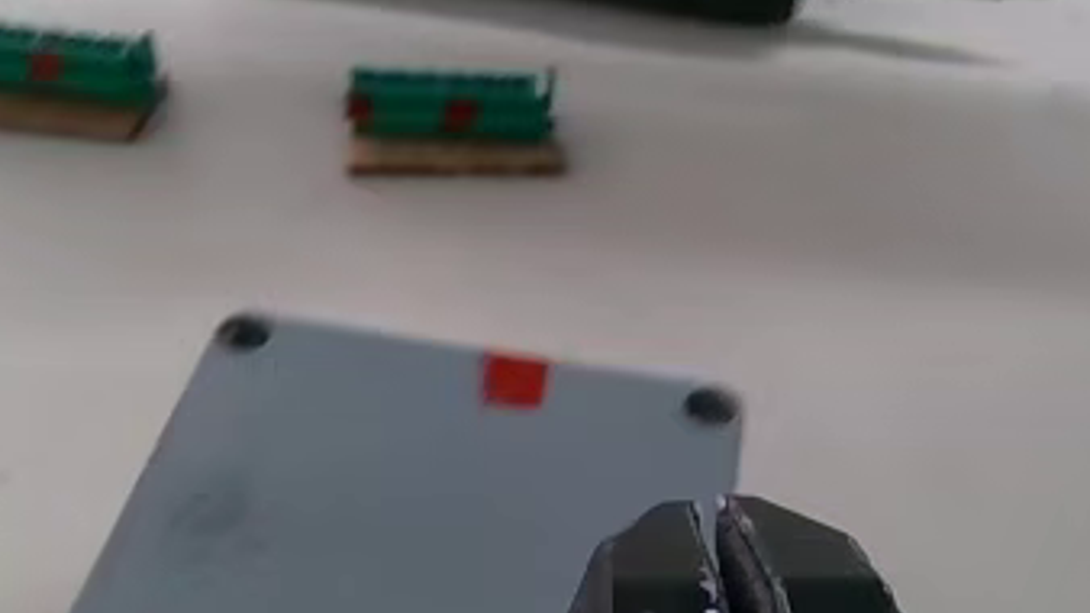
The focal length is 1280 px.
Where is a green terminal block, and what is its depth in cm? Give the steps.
Pixel: (398, 104)
Endpoints: (346, 104), (549, 108)
Span in pixels = √((549 - 346)² + (108 - 104)²) = 203 px
True span ≈ 4.5 cm
Depth = focal length × true span / span in pixels = 1280 × 4.5 / 203 = 28.4 cm
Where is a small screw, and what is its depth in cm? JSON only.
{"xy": [711, 408], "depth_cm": 17.3}
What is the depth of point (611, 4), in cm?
34.3
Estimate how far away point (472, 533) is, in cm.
15.4
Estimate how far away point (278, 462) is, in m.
0.159
